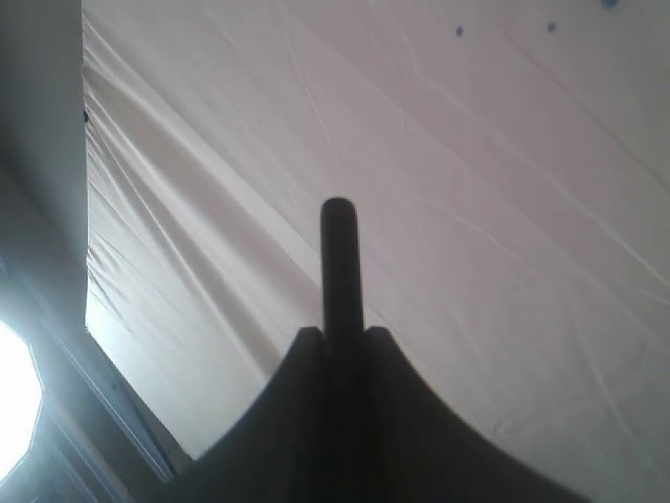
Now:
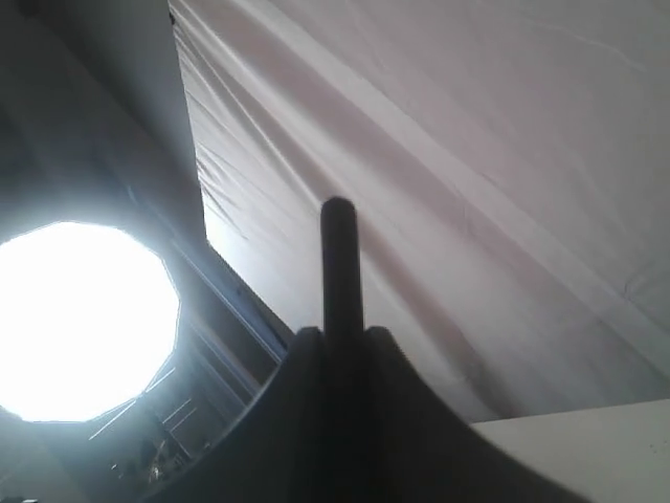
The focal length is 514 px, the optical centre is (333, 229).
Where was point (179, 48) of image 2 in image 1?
[88, 144]
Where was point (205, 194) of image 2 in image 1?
[92, 281]
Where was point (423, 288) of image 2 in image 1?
hidden
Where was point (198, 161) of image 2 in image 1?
[89, 249]
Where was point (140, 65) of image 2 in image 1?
[38, 139]
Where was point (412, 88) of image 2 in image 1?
[318, 227]
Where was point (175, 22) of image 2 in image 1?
[88, 120]
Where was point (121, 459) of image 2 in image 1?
out of view
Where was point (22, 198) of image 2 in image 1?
out of view
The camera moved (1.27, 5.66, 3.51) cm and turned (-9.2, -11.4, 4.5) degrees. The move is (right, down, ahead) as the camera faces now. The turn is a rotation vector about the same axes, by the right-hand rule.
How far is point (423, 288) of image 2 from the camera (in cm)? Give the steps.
In image 1: hidden, so can't triangulate
Depth ≈ 96.3 cm
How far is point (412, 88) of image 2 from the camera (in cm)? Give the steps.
In image 1: (318, 227)
Lens distortion: small
With the camera's turn undone = (318, 227) rotated by (9.2, 11.4, -4.5) degrees = (418, 140)
Disparity in y = 140 − 88 = 52 px
Pixels from centre = 140 − 229 = -89 px
Depth = (focal length × move down − pixels from centre × move ahead) / disparity = (514 × 5.66 − (-89) × 3.51) / 52 = (2909.24 − (-312.39)) / 52 = 3221.63 / 52 = 62.0 cm
